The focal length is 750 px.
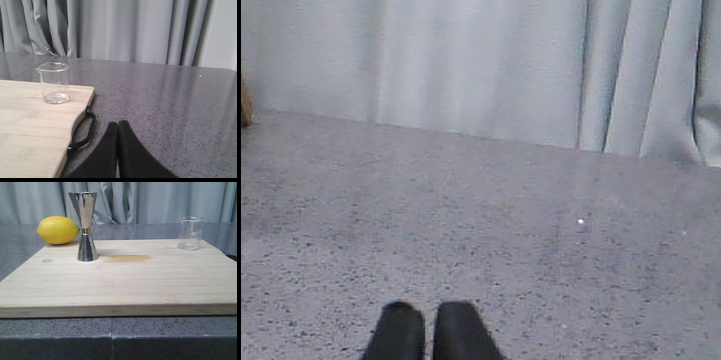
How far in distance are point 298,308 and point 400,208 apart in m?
0.16

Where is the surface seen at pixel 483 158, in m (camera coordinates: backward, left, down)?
(-0.655, -0.003, -0.019)

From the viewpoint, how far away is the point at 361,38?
706mm

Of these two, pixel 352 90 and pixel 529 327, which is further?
pixel 352 90

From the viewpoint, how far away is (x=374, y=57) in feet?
2.35

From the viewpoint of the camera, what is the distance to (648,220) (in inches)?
21.96

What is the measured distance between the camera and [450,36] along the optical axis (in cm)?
71.1

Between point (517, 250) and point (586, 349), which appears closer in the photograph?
point (586, 349)

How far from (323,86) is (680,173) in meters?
0.34

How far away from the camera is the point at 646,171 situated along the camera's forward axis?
68.0cm

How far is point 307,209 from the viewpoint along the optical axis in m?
0.49

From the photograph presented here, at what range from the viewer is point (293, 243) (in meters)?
0.44

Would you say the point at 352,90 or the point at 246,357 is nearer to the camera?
the point at 246,357

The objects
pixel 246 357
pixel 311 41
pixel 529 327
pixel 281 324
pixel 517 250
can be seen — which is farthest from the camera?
pixel 311 41

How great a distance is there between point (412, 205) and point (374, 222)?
0.05 metres

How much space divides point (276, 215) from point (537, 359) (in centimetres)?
20.2

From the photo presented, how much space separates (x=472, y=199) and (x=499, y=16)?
0.22 meters

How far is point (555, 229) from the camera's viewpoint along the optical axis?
1.692 feet

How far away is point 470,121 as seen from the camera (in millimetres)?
727

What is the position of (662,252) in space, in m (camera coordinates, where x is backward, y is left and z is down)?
(-0.499, -0.117, 0.046)

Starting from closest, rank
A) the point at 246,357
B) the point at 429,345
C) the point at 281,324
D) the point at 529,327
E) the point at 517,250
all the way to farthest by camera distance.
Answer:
the point at 429,345
the point at 246,357
the point at 281,324
the point at 529,327
the point at 517,250

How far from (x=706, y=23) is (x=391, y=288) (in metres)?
0.44

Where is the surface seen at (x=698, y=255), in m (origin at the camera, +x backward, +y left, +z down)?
(-0.505, -0.141, 0.049)
